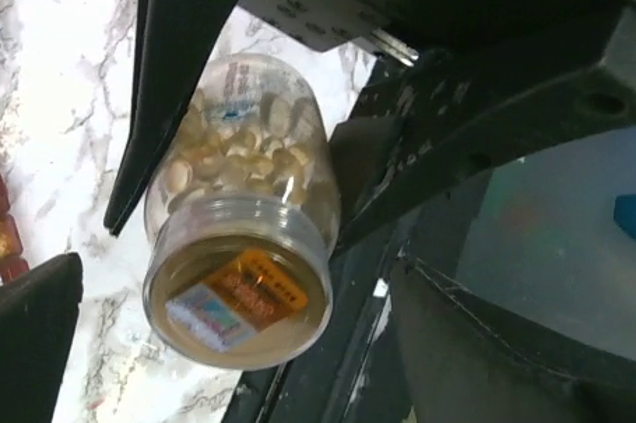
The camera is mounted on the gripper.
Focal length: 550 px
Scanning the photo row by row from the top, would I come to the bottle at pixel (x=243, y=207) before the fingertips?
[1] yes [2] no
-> [1]
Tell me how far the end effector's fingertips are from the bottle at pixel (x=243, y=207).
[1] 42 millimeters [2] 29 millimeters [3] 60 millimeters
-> [1]
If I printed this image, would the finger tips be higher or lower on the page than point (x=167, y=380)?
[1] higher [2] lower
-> [1]
